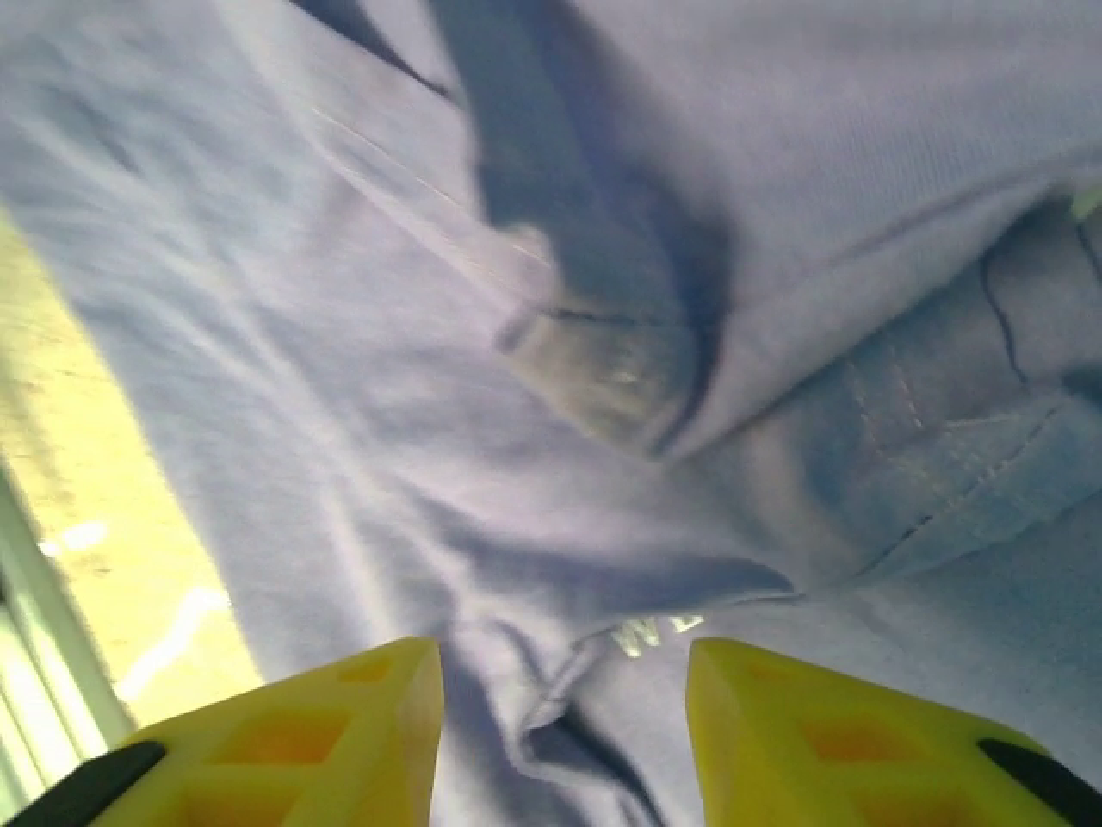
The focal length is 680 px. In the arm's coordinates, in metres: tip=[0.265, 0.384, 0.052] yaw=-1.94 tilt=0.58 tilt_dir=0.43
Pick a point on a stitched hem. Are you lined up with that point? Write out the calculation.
Stitched hem: at (930, 466)
Spot straight below the gripper: (647, 592)
Gap right in the image ≈ 0.046 m
Gap up in the image ≈ 0.026 m
Image right, in the arm's axes = (cos(yaw), sin(yaw)) = (cos(-1.94), sin(-1.94)) = (-0.361, -0.933)
Image up, in the arm's axes = (-sin(yaw), cos(yaw)) = (0.933, -0.361)
Move = gap right × image right + gap up × image up = 0.046 × (-0.361, -0.933) + 0.026 × (0.933, -0.361) = (0.008, -0.052) m
Target = tip + move = (0.265, 0.384) + (0.008, -0.052) = (0.273, 0.332) m
Length of the move = √(0.008² + (-0.052)²) = 0.053 m
Lined up (within 0.02 m)? 0.053 ≥ 0.02, so no
